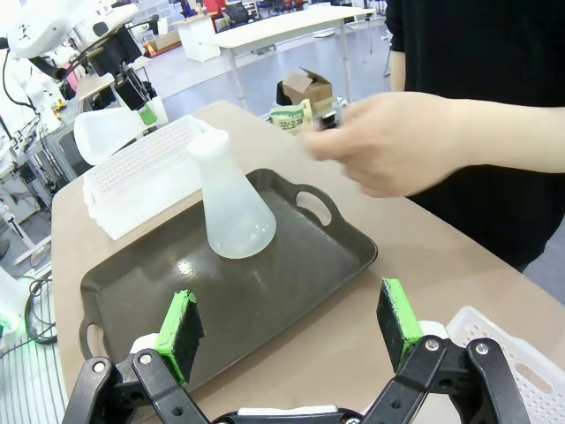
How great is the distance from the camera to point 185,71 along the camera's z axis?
4.45 meters

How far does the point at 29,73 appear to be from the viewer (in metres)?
1.58

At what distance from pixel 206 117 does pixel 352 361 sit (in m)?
0.75

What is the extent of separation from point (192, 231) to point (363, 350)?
0.33 meters

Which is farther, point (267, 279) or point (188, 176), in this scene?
point (188, 176)

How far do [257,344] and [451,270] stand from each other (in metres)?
0.27

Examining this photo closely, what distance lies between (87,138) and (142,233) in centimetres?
20.1

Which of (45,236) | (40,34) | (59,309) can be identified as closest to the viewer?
(40,34)

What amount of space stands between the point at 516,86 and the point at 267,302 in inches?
16.25

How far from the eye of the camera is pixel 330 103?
2.25 m

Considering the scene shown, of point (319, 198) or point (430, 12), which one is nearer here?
point (430, 12)

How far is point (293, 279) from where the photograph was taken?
42.0cm

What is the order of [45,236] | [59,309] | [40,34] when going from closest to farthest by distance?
[40,34]
[59,309]
[45,236]

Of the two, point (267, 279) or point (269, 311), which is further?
point (267, 279)

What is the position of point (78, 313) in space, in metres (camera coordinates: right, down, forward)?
(-0.341, 0.155, 0.441)

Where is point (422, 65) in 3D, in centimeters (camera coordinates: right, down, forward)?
(19.2, -21.2, 38.1)

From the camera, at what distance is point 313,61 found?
12.131 ft

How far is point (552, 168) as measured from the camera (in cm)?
23.8

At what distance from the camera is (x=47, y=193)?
1.90 m

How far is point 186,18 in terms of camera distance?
14.620ft

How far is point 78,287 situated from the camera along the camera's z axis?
48.1 cm

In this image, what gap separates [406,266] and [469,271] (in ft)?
0.29

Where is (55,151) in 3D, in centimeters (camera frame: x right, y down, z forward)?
(-161.8, -48.1, 183.4)
